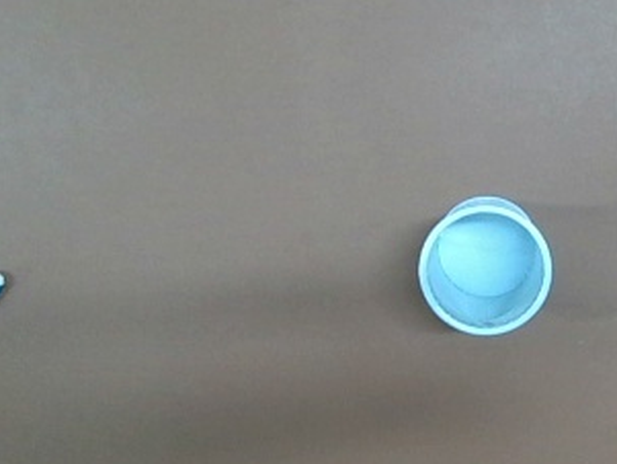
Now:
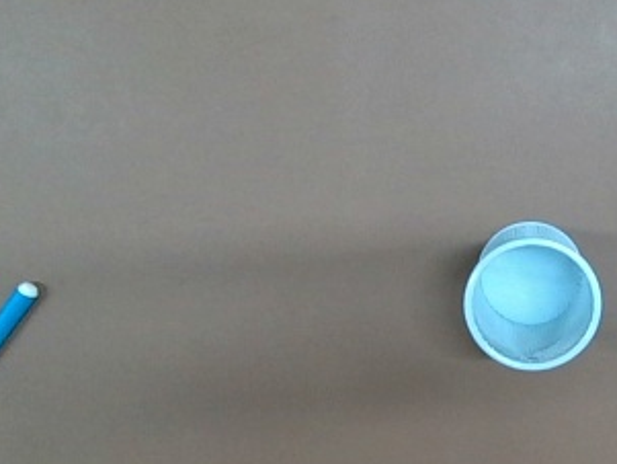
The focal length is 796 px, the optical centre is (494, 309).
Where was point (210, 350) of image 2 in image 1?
[176, 332]
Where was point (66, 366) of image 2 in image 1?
[34, 353]
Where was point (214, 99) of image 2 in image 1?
[173, 85]
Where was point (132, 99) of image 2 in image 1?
[93, 88]
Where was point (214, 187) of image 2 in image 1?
[175, 172]
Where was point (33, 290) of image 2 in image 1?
out of view
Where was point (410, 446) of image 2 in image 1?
[376, 421]
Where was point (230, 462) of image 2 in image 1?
[199, 444]
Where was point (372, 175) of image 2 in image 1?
[329, 155]
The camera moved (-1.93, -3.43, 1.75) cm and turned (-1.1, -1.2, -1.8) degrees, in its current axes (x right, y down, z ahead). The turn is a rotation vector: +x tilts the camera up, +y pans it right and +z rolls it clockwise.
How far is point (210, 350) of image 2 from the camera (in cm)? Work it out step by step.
Match in image 1: (176, 332)
Lens distortion: small
Without the rotation = (176, 332) rotated by (1.1, 1.2, 1.8) degrees = (195, 307)
Parallax in y = 307 - 350 = -43 px
Pixels from centre = 307 - 309 = -2 px
Depth = (focal length · move down - pixels from centre · move ahead) / parallax = (796 · (-3.43) - (-2) · 1.75) / (-43) = (-2730.28 - (-3.5)) / (-43) = -2726.78 / (-43) = 63.4 cm
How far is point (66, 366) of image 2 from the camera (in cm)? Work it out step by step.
Match in image 1: (34, 353)
Lens distortion: small
Without the rotation = (34, 353) rotated by (1.1, 1.2, 1.8) degrees = (55, 323)
Parallax in y = 323 - 366 = -43 px
Pixels from centre = 323 - 309 = 14 px
Depth = (focal length · move down - pixels from centre · move ahead) / parallax = (796 · (-3.43) - 14 · 1.75) / (-43) = (-2730.28 - 24.5) / (-43) = -2754.78 / (-43) = 64.1 cm
